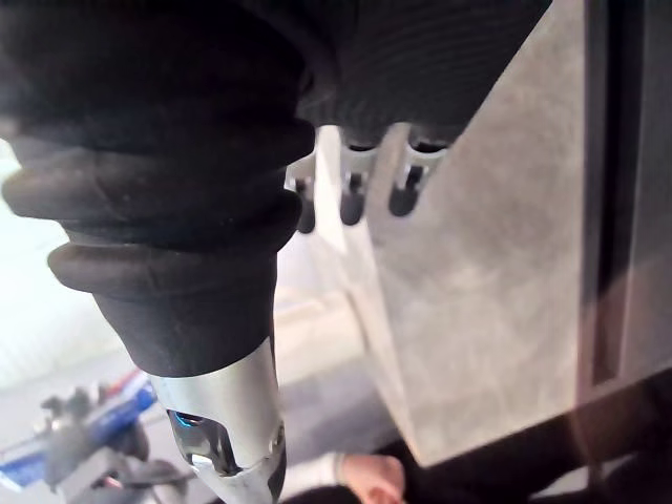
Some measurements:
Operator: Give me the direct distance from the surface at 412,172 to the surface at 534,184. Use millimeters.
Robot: 129
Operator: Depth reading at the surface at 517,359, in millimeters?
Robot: 263
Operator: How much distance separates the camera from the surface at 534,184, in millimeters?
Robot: 216
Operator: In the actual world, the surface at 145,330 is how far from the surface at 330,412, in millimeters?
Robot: 850
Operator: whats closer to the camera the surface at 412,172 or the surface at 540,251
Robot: surface at 412,172
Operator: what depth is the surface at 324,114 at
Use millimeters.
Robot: 82
